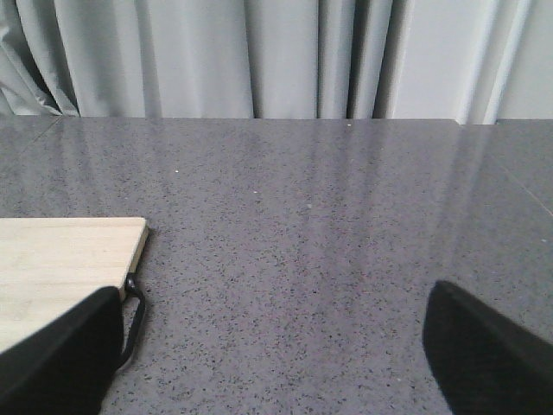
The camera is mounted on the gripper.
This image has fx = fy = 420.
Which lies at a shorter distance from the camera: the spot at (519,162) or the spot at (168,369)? spot at (168,369)
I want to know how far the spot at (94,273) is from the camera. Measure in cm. 37.1
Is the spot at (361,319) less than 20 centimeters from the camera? nope
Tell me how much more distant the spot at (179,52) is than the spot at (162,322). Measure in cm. 34.3
